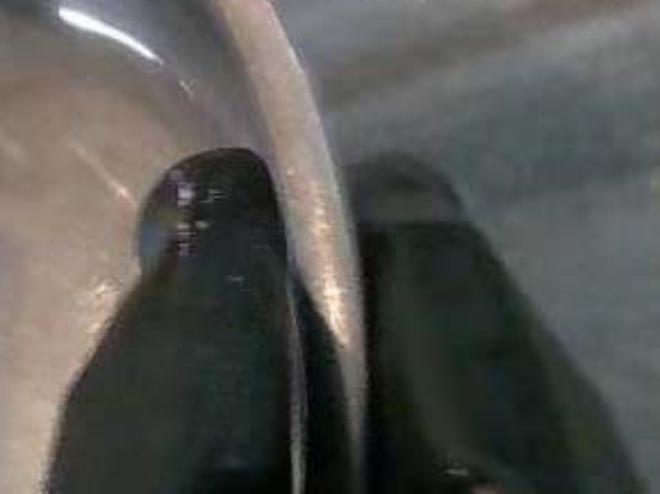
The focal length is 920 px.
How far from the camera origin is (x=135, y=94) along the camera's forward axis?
0.444 feet

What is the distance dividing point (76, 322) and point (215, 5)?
0.059m

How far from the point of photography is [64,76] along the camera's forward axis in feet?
0.470

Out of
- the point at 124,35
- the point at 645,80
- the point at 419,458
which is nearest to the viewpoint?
the point at 419,458

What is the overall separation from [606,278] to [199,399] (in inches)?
2.05

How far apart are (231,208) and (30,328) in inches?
2.78

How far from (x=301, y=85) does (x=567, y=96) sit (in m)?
0.038

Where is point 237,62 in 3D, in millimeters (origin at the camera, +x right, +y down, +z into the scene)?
(-9, -18, 90)

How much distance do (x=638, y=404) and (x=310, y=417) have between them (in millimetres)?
37

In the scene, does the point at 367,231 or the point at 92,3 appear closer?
the point at 367,231

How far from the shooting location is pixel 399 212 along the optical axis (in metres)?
0.083

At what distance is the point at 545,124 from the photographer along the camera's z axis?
0.110m

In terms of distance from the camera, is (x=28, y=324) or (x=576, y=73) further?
(x=28, y=324)

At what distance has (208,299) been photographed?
0.227 feet

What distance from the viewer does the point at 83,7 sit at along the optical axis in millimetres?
140

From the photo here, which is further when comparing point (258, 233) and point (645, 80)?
point (645, 80)

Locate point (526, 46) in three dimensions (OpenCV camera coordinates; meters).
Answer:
(0.024, -0.025, 0.115)

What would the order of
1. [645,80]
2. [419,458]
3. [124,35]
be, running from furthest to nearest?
[124,35] > [645,80] > [419,458]

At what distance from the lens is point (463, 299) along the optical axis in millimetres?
74

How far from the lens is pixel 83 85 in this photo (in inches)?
5.55

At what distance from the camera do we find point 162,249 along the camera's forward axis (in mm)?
77

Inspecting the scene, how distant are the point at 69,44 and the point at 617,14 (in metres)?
0.082

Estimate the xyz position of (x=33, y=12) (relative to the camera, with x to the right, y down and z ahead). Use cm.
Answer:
(-4.9, -3.8, 14.5)
